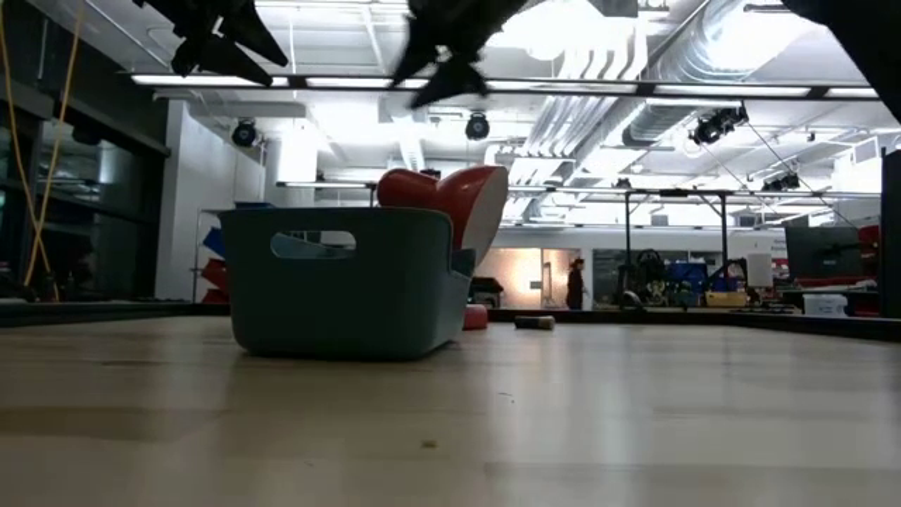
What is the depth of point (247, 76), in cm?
54.1
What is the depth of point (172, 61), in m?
0.536
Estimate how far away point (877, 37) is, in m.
0.396
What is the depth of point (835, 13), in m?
0.421
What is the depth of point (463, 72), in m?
0.573
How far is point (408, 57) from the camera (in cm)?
51.0
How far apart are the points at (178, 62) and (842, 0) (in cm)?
67.3
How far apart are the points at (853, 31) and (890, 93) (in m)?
0.064
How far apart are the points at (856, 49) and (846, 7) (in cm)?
4.0
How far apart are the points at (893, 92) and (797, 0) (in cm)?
12.5
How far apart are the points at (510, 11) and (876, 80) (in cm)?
35.4
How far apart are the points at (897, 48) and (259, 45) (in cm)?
59.8
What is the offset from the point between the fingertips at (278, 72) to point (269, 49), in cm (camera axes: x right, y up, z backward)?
0.4, 1.1, 3.6
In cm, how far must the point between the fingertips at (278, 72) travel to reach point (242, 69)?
4.0
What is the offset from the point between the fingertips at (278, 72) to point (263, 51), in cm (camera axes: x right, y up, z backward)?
0.0, 0.7, 4.1
